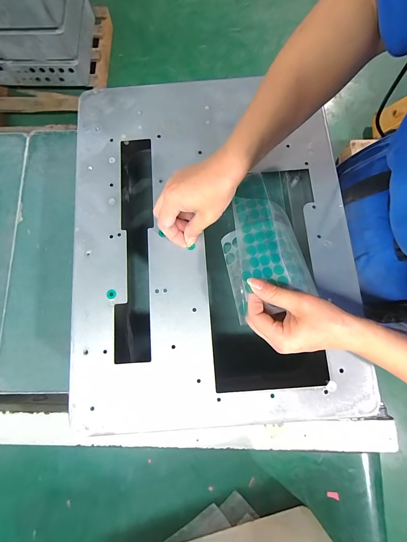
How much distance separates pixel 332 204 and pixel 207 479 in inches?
16.95

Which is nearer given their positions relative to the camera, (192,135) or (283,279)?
(283,279)

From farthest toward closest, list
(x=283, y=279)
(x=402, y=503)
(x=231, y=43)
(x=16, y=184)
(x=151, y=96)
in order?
1. (x=231, y=43)
2. (x=402, y=503)
3. (x=16, y=184)
4. (x=151, y=96)
5. (x=283, y=279)

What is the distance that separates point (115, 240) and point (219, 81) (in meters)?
0.27

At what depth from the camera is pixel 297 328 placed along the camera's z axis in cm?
22.0

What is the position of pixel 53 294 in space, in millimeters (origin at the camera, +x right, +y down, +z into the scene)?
(-267, 42, 436)

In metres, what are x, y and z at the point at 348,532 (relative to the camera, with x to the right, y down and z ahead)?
(0.209, 0.379, 0.354)

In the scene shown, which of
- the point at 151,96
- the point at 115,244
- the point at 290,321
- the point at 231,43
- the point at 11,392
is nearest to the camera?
the point at 290,321

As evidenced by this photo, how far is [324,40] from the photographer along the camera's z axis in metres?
0.22

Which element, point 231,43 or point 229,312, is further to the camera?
point 231,43

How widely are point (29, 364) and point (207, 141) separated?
45.4 cm

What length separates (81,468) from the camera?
0.38 metres

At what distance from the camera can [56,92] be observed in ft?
4.24

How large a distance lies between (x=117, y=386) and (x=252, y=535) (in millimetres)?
289

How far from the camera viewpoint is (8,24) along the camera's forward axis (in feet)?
3.25

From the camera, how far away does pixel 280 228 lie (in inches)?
11.82

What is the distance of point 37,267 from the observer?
17.32 inches

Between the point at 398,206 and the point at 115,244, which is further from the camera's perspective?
the point at 115,244

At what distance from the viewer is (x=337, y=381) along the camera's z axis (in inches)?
10.80

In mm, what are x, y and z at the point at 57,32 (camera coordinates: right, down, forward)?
(-612, -1002, 1029)

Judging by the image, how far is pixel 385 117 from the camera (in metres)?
1.19

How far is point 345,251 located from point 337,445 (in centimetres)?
30.2

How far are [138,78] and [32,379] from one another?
5.306 feet
